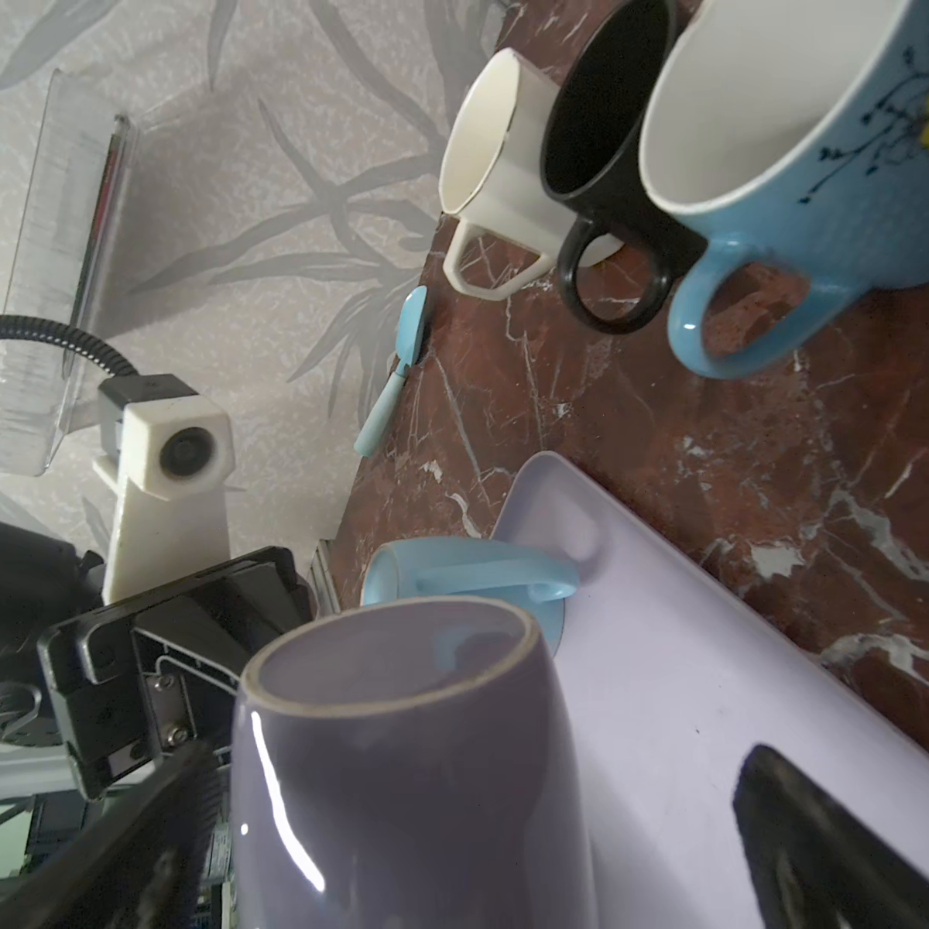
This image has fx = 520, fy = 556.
Operator: A person faces the camera. To push the white mug located at 496,198 toward the light-blue mug located at 821,143, which way should they slide it, their left or right?
Robot: left
Operator: Someone behind the camera is looking at the light-blue mug located at 821,143. Which way should they turn their head to see the white mug located at 496,198, left or right?
Robot: left
